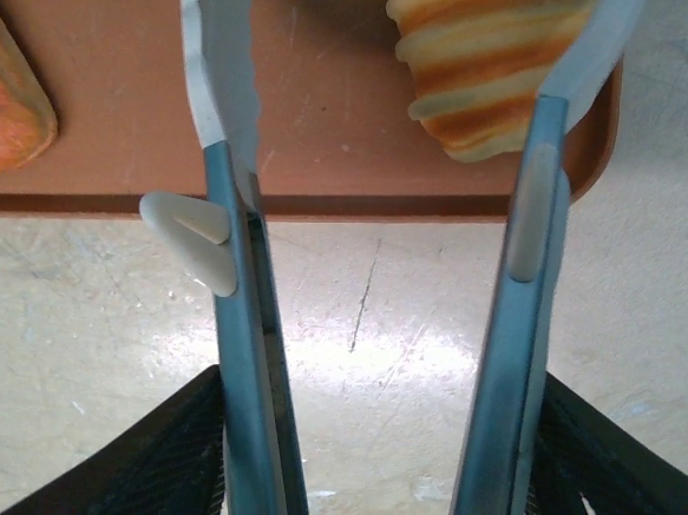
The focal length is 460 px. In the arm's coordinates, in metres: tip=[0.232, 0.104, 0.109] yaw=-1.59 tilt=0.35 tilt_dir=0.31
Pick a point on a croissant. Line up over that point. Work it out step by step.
Croissant: at (23, 123)
Going straight down, the gripper lands at: (401, 270)
Gap right in the image: about -0.150 m
Gap up in the image: about 0.063 m
Image right, in the arm's axes = (cos(yaw), sin(yaw)) = (cos(-1.59), sin(-1.59)) = (-0.019, -1.000)
Image up, in the arm's axes = (-sin(yaw), cos(yaw)) = (1.000, -0.019)
Move = gap right * image right + gap up * image up = -0.150 * (-0.019, -1.000) + 0.063 * (1.000, -0.019) = (0.066, 0.149) m
Target = tip + move = (0.232, 0.104) + (0.066, 0.149) = (0.298, 0.253) m
Distance to move = sqrt(0.066^2 + 0.149^2) = 0.163 m
Already lined up (within 0.02 m)? 0.163 >= 0.02, so no
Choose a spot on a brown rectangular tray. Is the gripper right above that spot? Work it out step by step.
Brown rectangular tray: at (93, 17)
Going straight down, the gripper lands at: (401, 270)
Gap right in the image: about -0.128 m
Gap up in the image: about 0.108 m
Image right, in the arm's axes = (cos(yaw), sin(yaw)) = (cos(-1.59), sin(-1.59)) = (-0.019, -1.000)
Image up, in the arm's axes = (-sin(yaw), cos(yaw)) = (1.000, -0.019)
Move = gap right * image right + gap up * image up = -0.128 * (-0.019, -1.000) + 0.108 * (1.000, -0.019) = (0.110, 0.126) m
Target = tip + move = (0.232, 0.104) + (0.110, 0.126) = (0.342, 0.230) m
Distance to move = sqrt(0.110^2 + 0.126^2) = 0.167 m
Lined up (within 0.02 m)? 0.167 >= 0.02, so no
